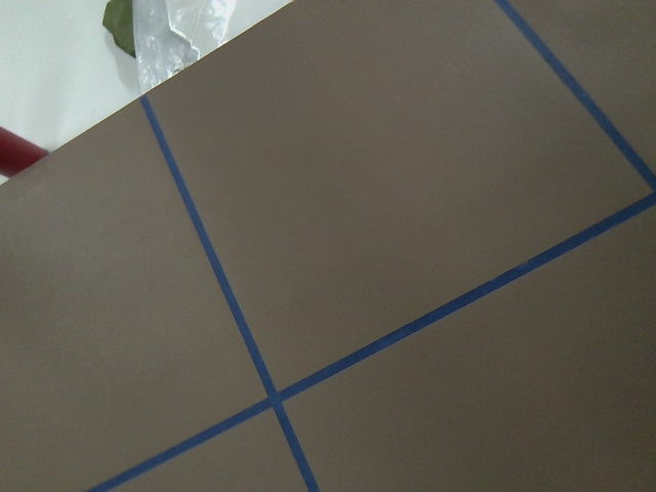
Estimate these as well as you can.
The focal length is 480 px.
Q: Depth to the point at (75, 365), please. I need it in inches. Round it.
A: 20
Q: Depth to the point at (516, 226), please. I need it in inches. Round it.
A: 17
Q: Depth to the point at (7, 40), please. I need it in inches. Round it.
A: 32
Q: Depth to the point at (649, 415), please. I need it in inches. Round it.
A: 15
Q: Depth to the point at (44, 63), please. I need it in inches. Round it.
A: 31
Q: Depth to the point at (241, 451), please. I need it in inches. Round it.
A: 18
